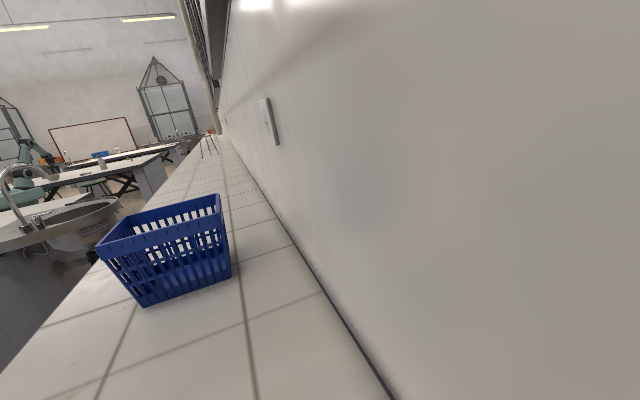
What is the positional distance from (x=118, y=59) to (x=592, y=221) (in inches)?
437.06

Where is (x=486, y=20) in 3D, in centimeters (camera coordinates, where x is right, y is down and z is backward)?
(5.9, -6.3, -9.5)

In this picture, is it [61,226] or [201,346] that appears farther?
[61,226]

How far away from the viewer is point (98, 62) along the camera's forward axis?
805.8 centimetres

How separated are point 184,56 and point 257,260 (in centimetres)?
1037.9

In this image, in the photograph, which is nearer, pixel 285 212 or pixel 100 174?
pixel 285 212

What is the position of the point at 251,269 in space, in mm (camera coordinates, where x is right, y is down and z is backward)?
(-148, 150, -580)

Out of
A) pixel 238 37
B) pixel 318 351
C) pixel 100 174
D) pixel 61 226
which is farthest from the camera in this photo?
pixel 100 174

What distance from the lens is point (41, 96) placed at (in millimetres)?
7822

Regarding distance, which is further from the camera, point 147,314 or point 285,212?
point 285,212

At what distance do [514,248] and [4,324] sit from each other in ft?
5.392

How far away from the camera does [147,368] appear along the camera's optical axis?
0.382 m

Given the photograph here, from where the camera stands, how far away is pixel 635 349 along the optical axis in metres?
0.081

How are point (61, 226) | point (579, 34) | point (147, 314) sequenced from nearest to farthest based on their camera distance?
point (579, 34), point (147, 314), point (61, 226)

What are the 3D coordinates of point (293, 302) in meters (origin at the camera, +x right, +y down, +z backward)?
(-0.045, 0.175, -0.459)

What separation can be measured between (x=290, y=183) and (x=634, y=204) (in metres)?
0.464

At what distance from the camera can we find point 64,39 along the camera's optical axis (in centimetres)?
767.2

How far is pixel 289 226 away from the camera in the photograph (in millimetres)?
681

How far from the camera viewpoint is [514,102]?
94 mm

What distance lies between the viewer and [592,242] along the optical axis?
0.274 feet

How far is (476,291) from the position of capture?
135 mm

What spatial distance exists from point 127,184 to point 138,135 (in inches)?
271.05

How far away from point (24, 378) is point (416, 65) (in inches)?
25.75
